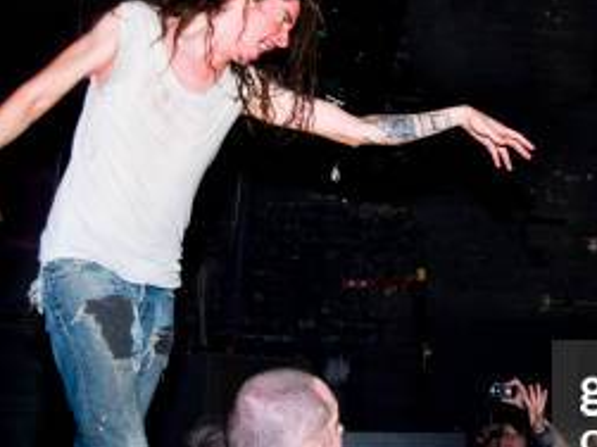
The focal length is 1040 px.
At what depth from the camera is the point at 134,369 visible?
2.32 m

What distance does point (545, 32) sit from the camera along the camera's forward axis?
676 centimetres

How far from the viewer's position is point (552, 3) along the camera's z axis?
681cm

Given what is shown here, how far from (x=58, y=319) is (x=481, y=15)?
16.5 ft

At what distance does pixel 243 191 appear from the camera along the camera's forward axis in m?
6.47

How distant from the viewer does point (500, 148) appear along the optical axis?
2.74 m

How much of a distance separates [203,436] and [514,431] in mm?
2784

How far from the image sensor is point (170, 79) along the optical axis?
243 cm

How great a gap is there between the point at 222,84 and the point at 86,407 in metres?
0.81

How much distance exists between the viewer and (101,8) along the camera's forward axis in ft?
20.7

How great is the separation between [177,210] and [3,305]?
12.7 ft

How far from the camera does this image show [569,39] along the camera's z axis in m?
6.77

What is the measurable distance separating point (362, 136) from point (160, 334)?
752mm

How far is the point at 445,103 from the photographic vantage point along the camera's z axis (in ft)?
21.8

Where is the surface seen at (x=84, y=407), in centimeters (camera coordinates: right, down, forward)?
(-45, 39, 226)

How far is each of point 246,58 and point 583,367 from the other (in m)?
4.57

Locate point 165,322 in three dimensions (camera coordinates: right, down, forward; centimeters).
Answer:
(-30, 23, 243)

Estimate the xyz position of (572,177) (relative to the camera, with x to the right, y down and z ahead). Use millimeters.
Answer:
(1787, -306, 6654)
